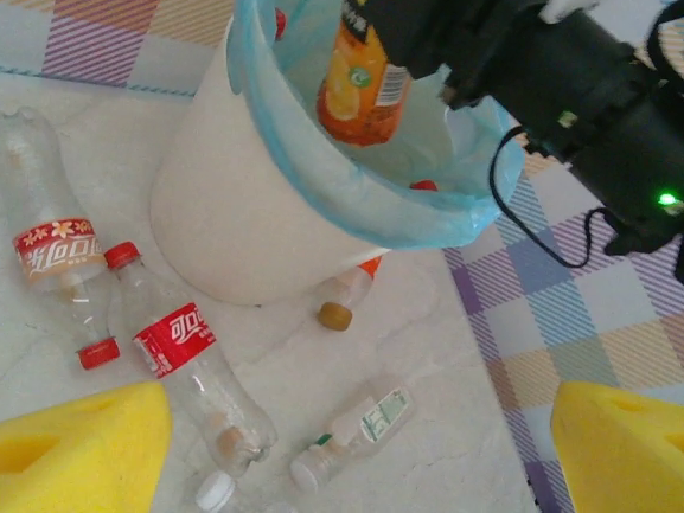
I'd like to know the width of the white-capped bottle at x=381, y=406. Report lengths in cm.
I'd put it at 5.8 centimeters.
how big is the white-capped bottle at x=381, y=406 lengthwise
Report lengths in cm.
About 16.3 centimeters, I think.
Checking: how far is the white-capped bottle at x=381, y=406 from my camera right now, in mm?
Close to 528 millimeters.
